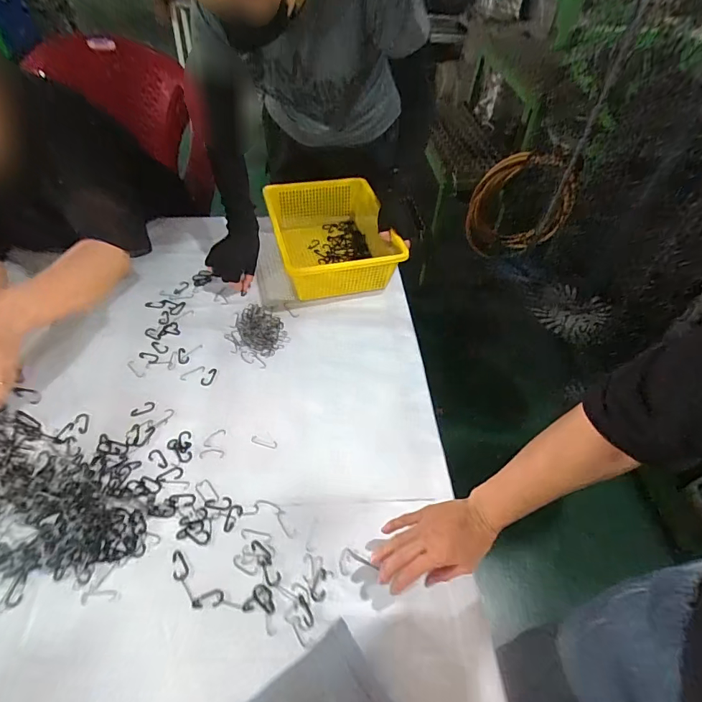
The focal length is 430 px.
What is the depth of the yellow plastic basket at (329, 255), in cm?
91.3
